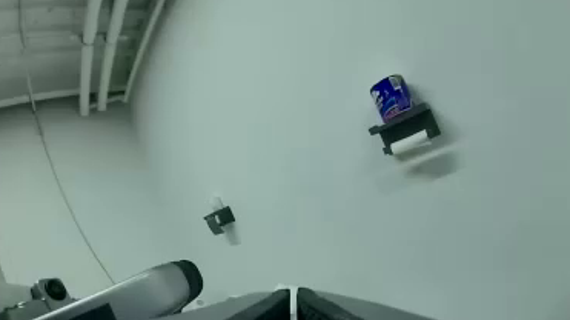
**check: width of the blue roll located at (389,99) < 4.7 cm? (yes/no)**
No

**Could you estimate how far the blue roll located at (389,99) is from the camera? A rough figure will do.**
Approximately 58 cm.

